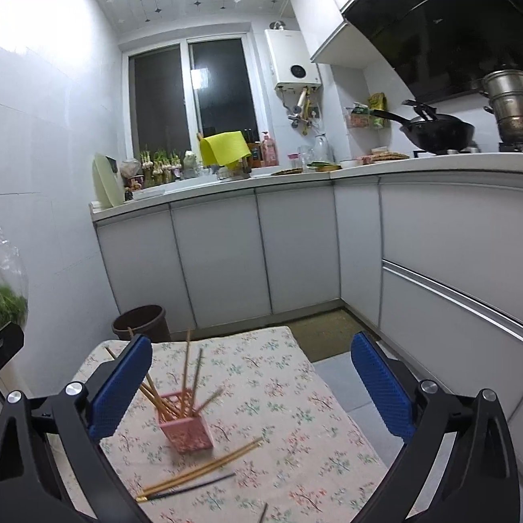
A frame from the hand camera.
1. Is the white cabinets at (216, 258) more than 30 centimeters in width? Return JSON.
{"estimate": true}
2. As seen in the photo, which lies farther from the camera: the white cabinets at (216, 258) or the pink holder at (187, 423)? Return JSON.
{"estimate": "white cabinets"}
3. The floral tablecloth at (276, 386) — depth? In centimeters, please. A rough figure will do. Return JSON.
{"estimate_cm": 50}
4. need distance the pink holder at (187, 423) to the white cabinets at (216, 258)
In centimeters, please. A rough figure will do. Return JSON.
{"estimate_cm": 91}
